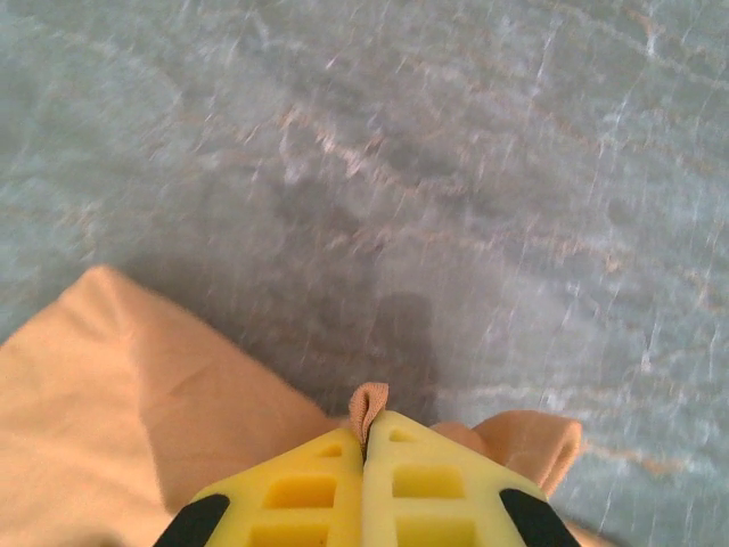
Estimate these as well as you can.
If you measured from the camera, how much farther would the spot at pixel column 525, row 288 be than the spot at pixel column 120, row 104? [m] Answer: 0.028 m
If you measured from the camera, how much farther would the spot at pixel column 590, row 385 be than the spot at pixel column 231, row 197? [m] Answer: 0.029 m
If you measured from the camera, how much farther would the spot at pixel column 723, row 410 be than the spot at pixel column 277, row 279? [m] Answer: 0.032 m
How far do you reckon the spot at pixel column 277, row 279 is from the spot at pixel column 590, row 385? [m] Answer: 0.154 m
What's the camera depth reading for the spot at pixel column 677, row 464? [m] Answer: 0.222 m
